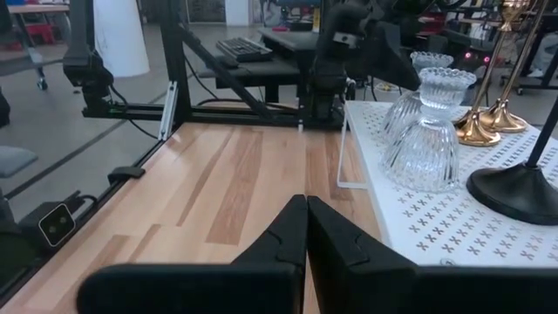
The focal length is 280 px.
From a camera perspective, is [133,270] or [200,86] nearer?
[133,270]

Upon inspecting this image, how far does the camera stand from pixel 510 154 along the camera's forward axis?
0.974 ft

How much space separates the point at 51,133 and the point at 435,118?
127.21 inches

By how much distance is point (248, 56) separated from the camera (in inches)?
41.91

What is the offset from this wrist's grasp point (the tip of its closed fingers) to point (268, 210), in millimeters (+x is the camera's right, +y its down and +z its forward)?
(-28, 63, 338)

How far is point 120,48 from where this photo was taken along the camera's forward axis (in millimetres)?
3443

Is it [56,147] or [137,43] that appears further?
[137,43]

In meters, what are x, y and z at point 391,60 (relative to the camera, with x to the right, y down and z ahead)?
(0.114, -0.101, 0.290)

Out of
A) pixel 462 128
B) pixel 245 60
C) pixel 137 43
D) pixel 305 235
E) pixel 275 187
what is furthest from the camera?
pixel 137 43

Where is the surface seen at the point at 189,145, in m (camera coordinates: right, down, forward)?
(-0.201, -0.031, 0.637)

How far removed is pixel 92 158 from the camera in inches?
87.90

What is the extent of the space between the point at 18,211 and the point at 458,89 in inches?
89.07

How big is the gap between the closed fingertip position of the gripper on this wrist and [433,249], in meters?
0.120

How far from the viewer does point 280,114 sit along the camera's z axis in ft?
2.439

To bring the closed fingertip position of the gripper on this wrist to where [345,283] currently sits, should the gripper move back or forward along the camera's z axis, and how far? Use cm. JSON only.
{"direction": "back", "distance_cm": 4.9}

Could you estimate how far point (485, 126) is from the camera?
343 mm

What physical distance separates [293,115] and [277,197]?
1.055 ft

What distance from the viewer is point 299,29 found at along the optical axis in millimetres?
1220

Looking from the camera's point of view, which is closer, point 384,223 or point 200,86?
point 384,223

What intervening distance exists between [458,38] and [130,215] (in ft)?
1.661

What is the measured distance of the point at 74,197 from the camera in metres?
0.405

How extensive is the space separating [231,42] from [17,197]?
172.3cm

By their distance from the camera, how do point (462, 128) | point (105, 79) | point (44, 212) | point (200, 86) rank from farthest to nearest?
point (200, 86), point (105, 79), point (44, 212), point (462, 128)

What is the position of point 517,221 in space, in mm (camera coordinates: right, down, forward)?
(174, 46, 207)

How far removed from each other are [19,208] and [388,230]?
7.361ft

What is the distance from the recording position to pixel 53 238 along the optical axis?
1.177 ft

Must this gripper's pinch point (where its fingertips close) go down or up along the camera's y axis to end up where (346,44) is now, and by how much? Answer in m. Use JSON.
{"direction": "up", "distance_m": 0.150}
